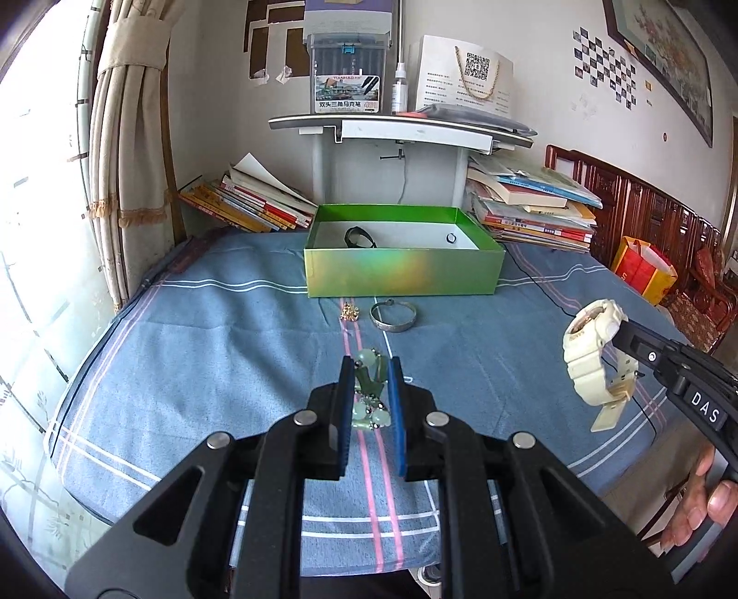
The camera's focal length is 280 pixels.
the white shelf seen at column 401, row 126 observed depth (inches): 14.7
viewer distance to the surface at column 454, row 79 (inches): 18.1
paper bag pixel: column 465, row 76
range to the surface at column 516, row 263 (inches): 19.6
